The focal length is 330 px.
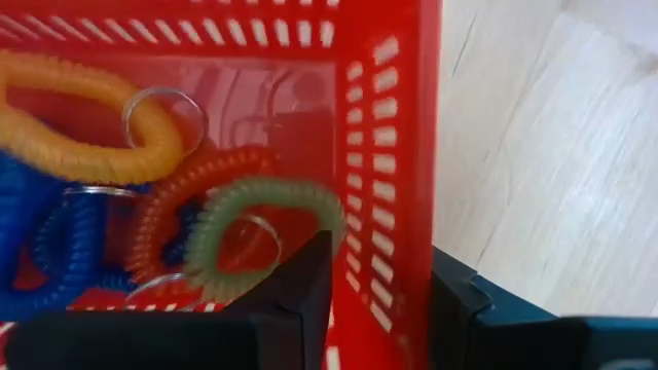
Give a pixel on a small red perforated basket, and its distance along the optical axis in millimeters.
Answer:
(386, 154), 90 millimeters

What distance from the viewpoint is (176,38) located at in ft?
0.358

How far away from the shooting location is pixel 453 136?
128 mm

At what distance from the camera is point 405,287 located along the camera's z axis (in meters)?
0.082

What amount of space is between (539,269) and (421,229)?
93 millimetres

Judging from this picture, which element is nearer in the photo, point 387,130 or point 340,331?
point 387,130

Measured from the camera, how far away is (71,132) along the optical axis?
0.116 meters

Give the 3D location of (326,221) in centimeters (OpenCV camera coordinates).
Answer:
(-0.2, 1.1, 11.4)

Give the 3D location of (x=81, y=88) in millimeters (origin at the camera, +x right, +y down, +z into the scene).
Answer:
(-81, -32, 107)

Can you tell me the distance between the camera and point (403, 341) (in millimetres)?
85

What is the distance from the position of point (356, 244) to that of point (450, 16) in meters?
0.090

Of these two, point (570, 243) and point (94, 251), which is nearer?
point (94, 251)

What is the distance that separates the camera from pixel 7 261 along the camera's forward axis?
0.108 meters

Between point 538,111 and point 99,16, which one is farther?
point 538,111

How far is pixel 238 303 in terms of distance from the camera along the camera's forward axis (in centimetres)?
6.1

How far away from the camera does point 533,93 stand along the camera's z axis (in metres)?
0.128

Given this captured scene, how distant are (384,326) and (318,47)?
9.3 centimetres

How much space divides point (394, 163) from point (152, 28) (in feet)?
0.287
